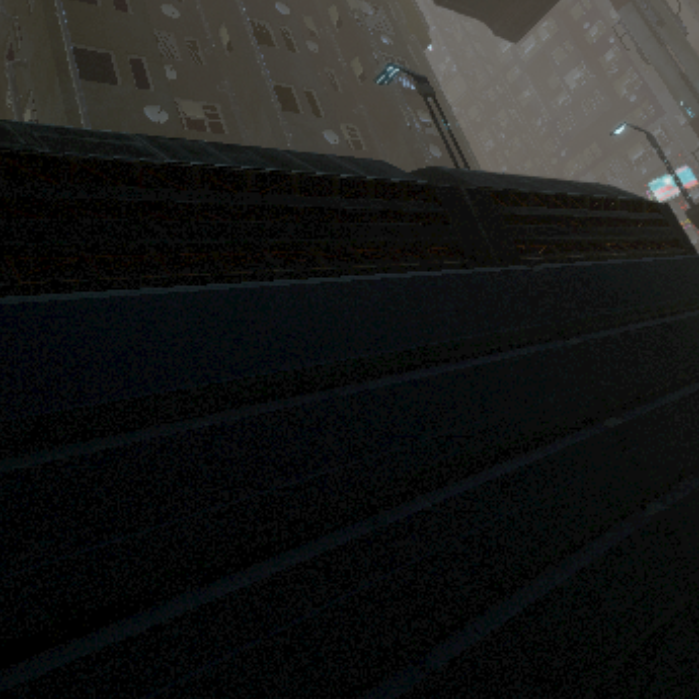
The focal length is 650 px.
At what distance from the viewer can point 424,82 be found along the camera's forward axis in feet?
43.8

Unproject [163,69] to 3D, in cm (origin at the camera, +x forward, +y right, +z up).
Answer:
(1888, -547, 833)

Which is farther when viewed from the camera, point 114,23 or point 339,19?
point 339,19

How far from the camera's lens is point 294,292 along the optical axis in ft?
17.0

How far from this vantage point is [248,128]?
21356mm

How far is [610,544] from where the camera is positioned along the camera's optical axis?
5991 mm

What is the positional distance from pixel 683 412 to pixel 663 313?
1806 millimetres

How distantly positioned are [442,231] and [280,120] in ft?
48.0

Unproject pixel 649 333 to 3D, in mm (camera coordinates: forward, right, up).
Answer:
(8013, 3868, 217)

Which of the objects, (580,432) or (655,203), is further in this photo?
(655,203)

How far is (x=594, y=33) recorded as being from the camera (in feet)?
174

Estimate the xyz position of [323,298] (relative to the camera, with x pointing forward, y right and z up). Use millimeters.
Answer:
(5308, -193, 441)

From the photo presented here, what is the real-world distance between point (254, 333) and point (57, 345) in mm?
1258

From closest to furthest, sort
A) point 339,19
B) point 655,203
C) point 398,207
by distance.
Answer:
point 398,207 < point 655,203 < point 339,19

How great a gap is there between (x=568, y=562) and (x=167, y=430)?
3.54m

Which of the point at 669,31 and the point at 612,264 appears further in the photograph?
the point at 669,31

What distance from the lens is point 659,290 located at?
343 inches

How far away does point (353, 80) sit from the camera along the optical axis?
85.0 ft

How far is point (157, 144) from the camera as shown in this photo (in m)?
6.13

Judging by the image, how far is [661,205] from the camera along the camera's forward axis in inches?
444

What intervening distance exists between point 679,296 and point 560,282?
9.42 feet

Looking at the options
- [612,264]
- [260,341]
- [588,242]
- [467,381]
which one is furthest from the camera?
[588,242]

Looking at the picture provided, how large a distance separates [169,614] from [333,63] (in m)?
26.1
